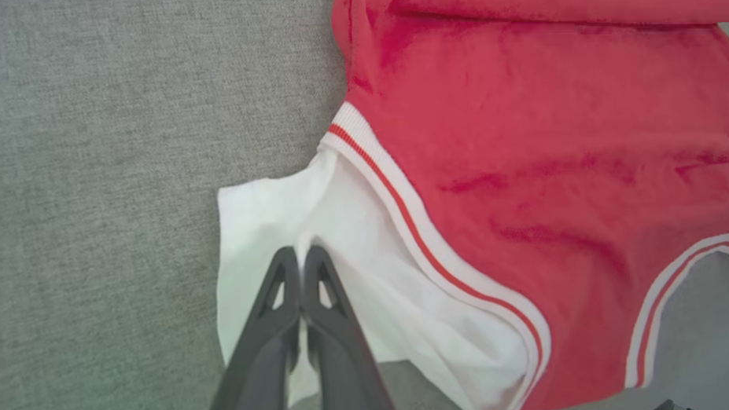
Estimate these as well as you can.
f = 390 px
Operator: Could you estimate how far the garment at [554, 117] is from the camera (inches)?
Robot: 7.7
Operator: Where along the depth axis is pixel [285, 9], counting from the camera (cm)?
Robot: 15.6
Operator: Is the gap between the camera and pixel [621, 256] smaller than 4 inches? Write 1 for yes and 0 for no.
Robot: 0
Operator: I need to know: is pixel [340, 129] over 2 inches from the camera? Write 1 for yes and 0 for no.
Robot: 1
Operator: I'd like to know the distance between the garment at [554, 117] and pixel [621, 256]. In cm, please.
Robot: 6.9
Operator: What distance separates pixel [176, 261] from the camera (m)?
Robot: 0.121
